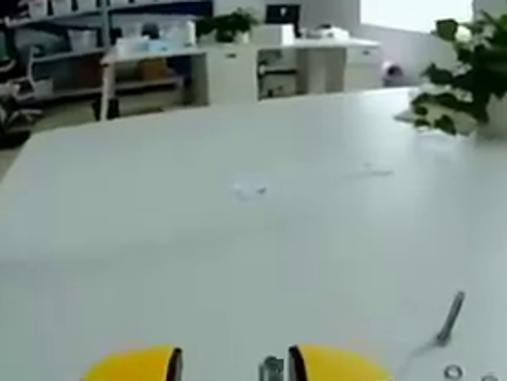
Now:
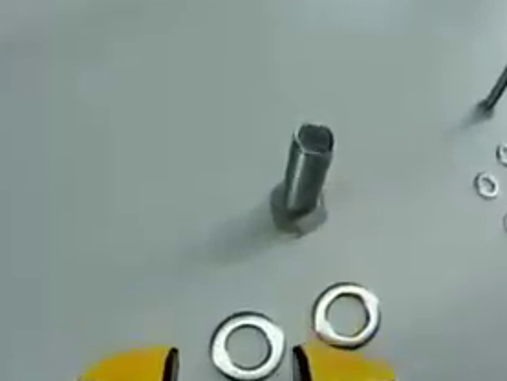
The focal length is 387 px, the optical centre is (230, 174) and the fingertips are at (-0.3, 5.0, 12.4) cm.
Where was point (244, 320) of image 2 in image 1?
out of view
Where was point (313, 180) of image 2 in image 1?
out of view
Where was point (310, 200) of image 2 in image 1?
out of view
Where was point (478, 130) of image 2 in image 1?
[432, 355]
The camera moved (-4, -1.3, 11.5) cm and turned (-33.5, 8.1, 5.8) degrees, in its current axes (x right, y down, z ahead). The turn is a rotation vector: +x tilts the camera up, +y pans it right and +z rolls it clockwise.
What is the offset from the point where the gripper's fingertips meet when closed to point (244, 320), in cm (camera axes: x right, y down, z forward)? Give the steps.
In image 1: out of view, so can't triangulate
Depth by eye ≈ 18.8 cm
Right of the camera ≈ 0.7 cm
Down from the camera ≈ 7.5 cm
Offset = (right, down, depth) - fingertips = (0.7, 7.5, 18.8) - (-0.3, 5.0, 12.4) = (1.0, 2.5, 6.4) cm
Is that point where the fingertips would close? no
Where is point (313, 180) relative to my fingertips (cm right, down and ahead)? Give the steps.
In image 1: out of view, so can't triangulate
Depth by eye ≈ 17.6 cm
Right of the camera = (x - centre x) * depth / focal length = (313 - 230) * 17.6 / 387 = 3.8 cm
Down from the camera = (y - centre y) * depth / focal length = (180 - 174) * 17.6 / 387 = 0.3 cm
Offset = (right, down, depth) - fingertips = (3.8, 0.3, 17.6) - (-0.3, 5.0, 12.4) = (4.1, -4.7, 5.2) cm
Is that point where the fingertips would close? no
